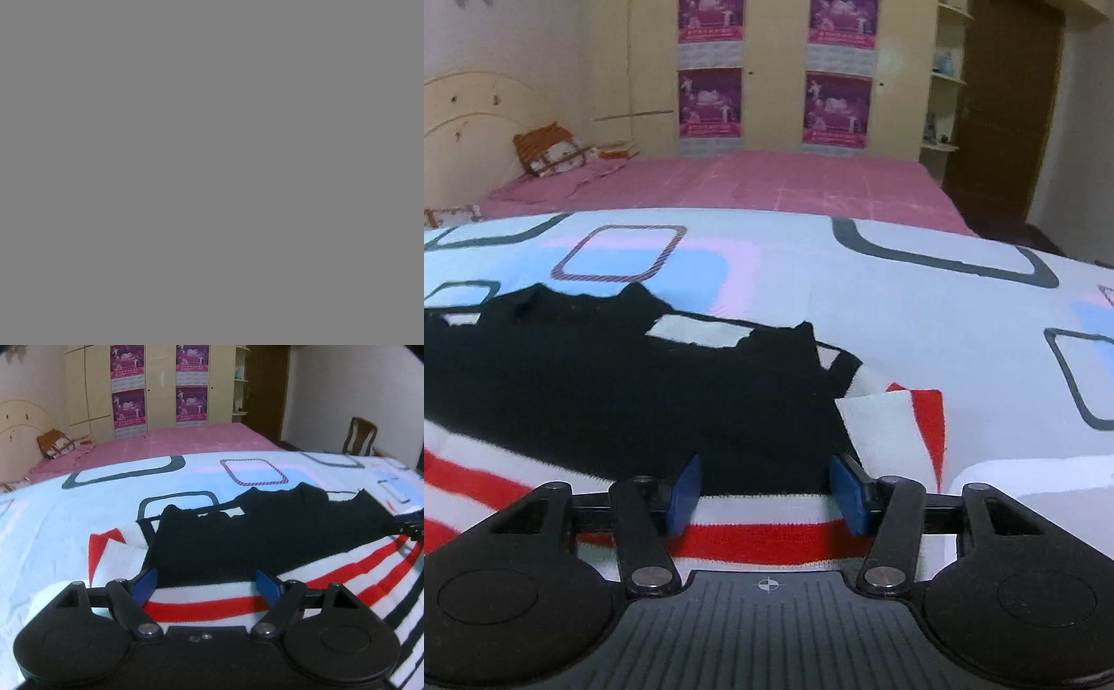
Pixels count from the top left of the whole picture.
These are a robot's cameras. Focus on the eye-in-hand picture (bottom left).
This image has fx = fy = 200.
The direct distance between the sweater at [265, 547] and the patterned bed cover at [66, 517] works out to 9.6 inches.
When the sweater at [265, 547] and the patterned bed cover at [66, 517] are compared by distance to the camera, the closer is the sweater.
The segment joining point [345, 425] and point [238, 518] has a length of 103.8 inches.
